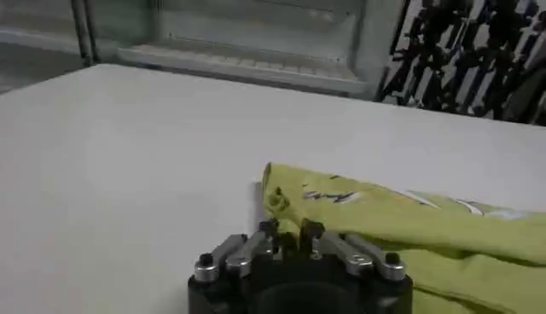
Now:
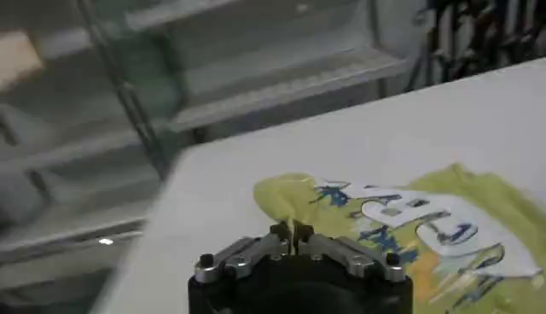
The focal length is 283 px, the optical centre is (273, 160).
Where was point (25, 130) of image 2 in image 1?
out of view
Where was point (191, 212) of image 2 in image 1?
[53, 104]
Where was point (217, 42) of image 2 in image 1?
out of view
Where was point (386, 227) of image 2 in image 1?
moved
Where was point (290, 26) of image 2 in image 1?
[280, 11]
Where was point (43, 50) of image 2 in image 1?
out of view
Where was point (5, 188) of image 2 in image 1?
out of view
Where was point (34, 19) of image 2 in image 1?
out of view
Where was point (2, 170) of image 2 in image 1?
out of view
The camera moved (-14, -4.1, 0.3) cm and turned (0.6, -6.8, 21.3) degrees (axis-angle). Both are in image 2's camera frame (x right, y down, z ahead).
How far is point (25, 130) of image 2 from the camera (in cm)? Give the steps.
In image 1: out of view, so can't triangulate
Depth by eye ≈ 135.7 cm
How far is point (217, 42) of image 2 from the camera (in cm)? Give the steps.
In image 1: out of view, so can't triangulate
Depth by eye ≈ 127.0 cm
